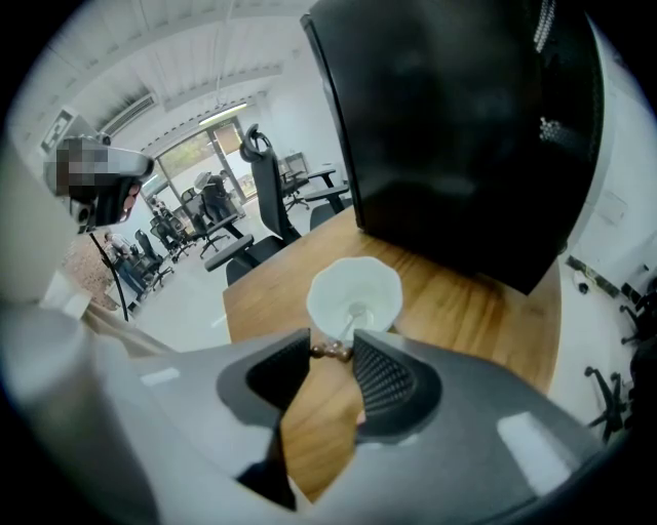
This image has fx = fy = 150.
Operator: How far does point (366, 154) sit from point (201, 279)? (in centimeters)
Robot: 285.5 cm
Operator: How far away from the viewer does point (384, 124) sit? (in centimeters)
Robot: 17.4 cm
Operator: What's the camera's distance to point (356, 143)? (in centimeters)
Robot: 23.2 cm
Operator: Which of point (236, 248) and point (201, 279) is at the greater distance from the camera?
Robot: Point (201, 279)
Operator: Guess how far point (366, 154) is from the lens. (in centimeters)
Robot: 23.3 cm
